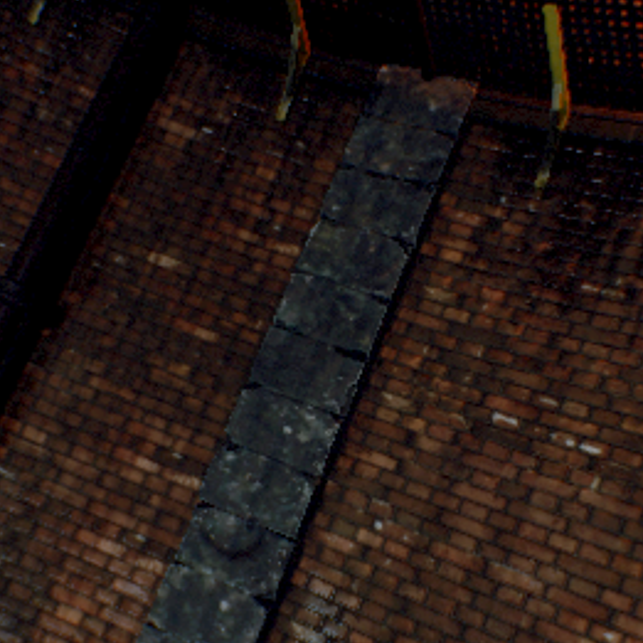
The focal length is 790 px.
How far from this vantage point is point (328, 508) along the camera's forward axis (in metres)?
4.70

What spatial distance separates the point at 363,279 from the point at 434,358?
662mm

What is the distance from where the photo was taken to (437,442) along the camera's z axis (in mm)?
4625

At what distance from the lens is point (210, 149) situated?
5627 mm

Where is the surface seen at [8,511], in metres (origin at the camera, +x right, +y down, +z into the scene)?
(-1.97, 1.22, 5.06)

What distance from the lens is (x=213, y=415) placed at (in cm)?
508

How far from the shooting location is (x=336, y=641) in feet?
14.5

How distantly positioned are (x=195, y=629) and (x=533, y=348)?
256 centimetres

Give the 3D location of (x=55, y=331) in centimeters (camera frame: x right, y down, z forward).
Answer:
(-174, 8, 534)

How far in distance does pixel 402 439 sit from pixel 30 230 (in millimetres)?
2686

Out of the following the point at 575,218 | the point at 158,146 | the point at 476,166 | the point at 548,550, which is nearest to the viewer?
the point at 548,550

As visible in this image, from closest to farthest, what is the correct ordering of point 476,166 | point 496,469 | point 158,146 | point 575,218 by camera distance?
1. point 496,469
2. point 575,218
3. point 476,166
4. point 158,146

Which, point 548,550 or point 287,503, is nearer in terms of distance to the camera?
point 548,550

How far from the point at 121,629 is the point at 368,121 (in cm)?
357

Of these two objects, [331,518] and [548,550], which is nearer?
[548,550]

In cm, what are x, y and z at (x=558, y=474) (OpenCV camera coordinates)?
(133, 86, 427)

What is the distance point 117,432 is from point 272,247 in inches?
62.1

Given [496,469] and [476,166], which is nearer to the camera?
[496,469]

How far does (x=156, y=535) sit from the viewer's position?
16.1 ft

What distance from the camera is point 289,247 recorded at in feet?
17.5

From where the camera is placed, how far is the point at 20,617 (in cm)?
488

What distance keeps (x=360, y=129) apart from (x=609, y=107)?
62.1 inches

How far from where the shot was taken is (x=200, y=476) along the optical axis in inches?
196
